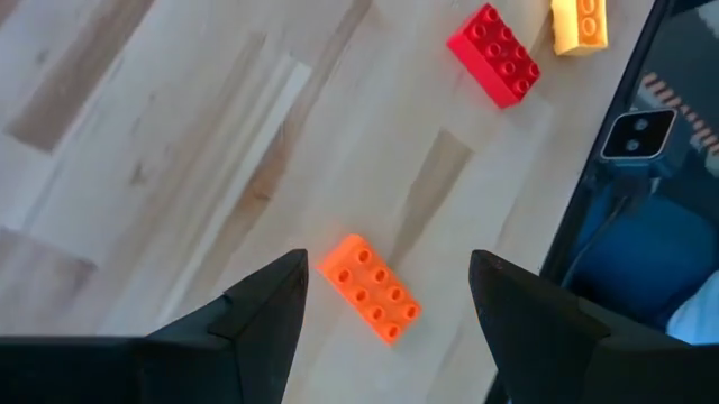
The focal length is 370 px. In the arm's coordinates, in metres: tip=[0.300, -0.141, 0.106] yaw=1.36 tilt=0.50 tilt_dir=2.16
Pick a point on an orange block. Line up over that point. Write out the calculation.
Orange block: pixel (370, 287)
Going straight down, the gripper lands at: (307, 236)
Offset right in the image ≈ 0.032 m
Offset up in the image ≈ -0.029 m
Image right, in the arm's axes = (cos(yaw), sin(yaw)) = (cos(1.36), sin(1.36)) = (0.209, 0.978)
Image up, in the arm's axes = (-sin(yaw), cos(yaw)) = (-0.978, 0.209)
Move = offset right · image right + offset up · image up = 0.032 · (0.209, 0.978) + (-0.029) · (-0.978, 0.209) = (0.035, 0.025) m
Target = tip + move = (0.300, -0.141) + (0.035, 0.025) = (0.335, -0.116) m
Distance to move = √(0.035² + 0.025²) = 0.043 m
Lined up before moving (within 0.02 m)? 0.043 ≥ 0.02, so no
